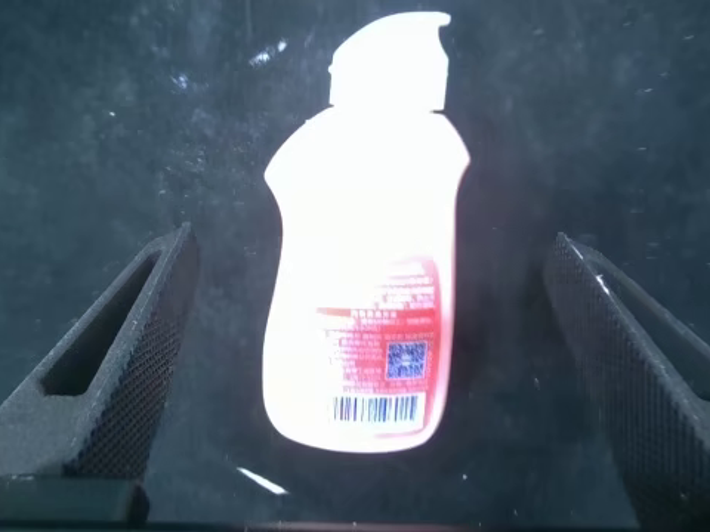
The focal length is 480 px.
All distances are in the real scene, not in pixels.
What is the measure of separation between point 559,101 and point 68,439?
138 mm

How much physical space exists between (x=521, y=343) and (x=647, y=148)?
69 millimetres

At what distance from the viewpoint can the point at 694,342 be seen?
9.2 centimetres

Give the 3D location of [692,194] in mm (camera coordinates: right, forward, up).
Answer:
(98, 142, 21)

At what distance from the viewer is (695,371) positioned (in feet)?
0.288

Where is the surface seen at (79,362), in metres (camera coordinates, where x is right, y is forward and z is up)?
(-0.048, 0.082, -0.017)

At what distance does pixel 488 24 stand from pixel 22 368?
7.40 inches

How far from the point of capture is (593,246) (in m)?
0.148

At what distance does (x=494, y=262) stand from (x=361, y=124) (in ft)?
0.213

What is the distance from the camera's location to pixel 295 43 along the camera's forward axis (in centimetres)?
13.0

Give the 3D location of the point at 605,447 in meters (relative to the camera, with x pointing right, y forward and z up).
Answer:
(0.089, 0.172, -0.064)

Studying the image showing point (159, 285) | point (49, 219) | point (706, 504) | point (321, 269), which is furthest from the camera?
point (49, 219)

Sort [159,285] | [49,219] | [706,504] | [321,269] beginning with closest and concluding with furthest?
1. [706,504]
2. [159,285]
3. [321,269]
4. [49,219]

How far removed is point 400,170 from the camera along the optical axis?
0.114m

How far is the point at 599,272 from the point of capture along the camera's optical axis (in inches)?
4.38

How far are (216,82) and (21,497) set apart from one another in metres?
0.111

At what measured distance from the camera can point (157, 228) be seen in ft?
0.486

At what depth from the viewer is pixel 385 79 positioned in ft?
0.361

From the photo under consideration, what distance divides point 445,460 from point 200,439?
9.1 centimetres

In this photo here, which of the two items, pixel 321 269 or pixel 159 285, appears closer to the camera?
pixel 159 285

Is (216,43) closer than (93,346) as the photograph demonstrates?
No

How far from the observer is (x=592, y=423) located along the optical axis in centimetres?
16.9

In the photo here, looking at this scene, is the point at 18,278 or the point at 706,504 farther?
the point at 18,278
